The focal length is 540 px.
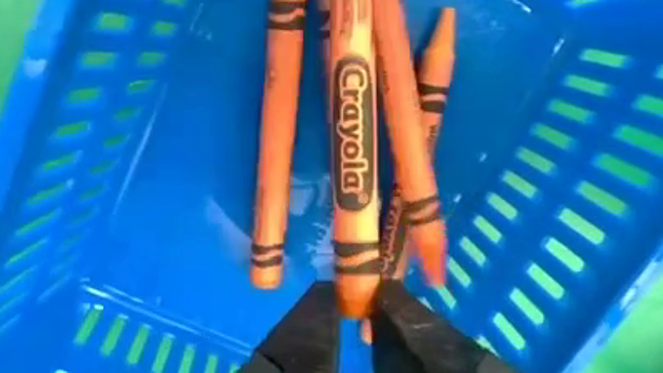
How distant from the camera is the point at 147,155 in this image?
13.9cm

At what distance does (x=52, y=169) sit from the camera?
0.10 m

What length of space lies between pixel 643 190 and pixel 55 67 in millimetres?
109

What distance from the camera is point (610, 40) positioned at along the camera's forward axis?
0.13m

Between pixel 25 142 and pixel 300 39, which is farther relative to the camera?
pixel 300 39

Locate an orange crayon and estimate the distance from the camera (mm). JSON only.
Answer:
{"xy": [352, 107], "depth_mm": 98}

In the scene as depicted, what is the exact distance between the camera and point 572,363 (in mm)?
108

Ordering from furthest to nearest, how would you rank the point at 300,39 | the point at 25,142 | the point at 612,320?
1. the point at 300,39
2. the point at 612,320
3. the point at 25,142

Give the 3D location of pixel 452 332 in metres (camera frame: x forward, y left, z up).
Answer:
(0.082, -0.018, -0.022)

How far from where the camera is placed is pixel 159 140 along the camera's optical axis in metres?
0.14

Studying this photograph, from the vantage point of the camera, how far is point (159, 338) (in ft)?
0.49

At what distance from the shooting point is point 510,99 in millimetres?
142

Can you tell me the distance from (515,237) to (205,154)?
81 millimetres

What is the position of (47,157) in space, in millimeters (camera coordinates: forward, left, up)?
(95, 50, 5)

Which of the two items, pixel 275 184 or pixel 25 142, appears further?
pixel 275 184

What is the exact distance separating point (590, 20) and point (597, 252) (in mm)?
54

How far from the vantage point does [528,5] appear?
0.439 ft
